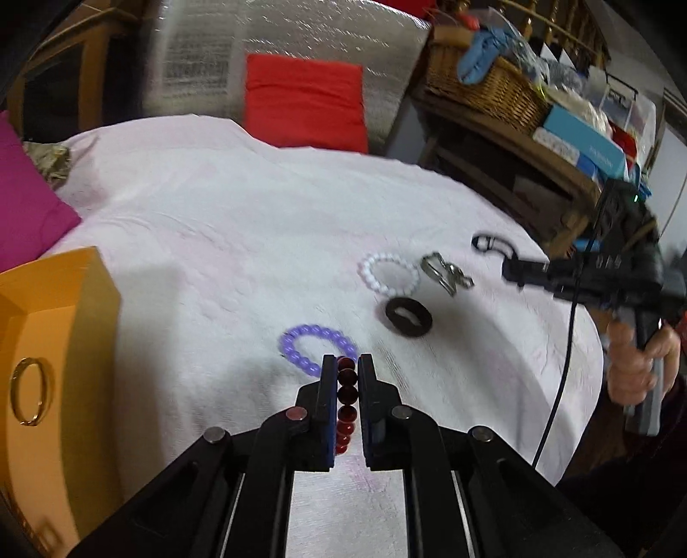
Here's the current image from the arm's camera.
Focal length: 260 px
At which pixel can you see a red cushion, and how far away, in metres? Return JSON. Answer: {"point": [305, 102], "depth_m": 0.640}
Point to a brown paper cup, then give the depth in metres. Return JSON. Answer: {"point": null, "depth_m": null}
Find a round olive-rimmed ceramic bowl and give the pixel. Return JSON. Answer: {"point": null}
